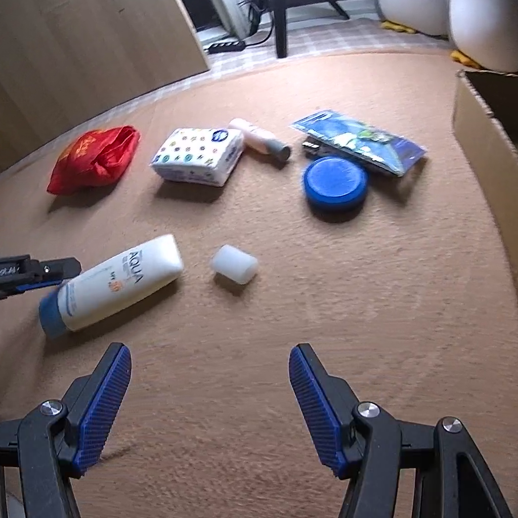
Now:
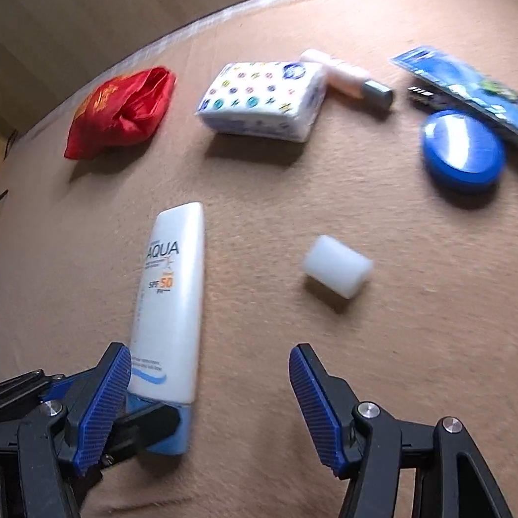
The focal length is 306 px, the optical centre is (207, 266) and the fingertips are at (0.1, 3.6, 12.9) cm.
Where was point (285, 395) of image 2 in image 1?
[198, 354]
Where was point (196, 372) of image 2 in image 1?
[136, 345]
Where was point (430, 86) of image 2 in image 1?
[317, 140]
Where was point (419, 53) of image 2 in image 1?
[317, 116]
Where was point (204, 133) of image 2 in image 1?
[156, 180]
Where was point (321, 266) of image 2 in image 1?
[223, 264]
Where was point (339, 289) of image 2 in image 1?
[235, 279]
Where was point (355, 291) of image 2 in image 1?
[247, 280]
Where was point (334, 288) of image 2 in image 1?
[232, 278]
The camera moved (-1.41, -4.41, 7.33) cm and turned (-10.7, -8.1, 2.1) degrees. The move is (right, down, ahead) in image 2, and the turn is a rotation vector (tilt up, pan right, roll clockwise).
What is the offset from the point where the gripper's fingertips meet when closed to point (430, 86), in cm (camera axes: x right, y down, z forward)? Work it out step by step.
Match in image 1: (317, 140)
Lens distortion: too large to triangulate
Depth by eye: about 12.7 cm
Right of the camera: about 14.0 cm
Down from the camera: about -11.3 cm
Offset = (right, down, depth) - fingertips = (14.0, -11.3, 12.7) - (0.1, 3.6, 12.9) = (13.9, -14.9, -0.2) cm
Is that point where the fingertips would close? no
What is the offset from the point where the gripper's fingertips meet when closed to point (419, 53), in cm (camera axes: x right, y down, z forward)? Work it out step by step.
Match in image 1: (317, 116)
Lens distortion: too large to triangulate
Depth by eye: about 12.6 cm
Right of the camera: about 14.0 cm
Down from the camera: about -14.0 cm
Offset = (right, down, depth) - fingertips = (14.0, -14.0, 12.6) - (0.1, 3.6, 12.9) = (13.9, -17.6, -0.3) cm
Is that point where the fingertips would close? no
